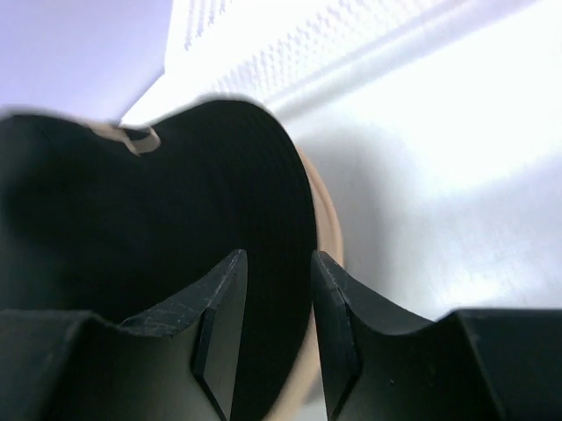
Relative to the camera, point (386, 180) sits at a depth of 293 millimeters.
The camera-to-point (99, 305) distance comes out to 164 millimeters.
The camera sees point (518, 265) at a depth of 216 millimeters.
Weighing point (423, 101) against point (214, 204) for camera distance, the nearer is point (214, 204).
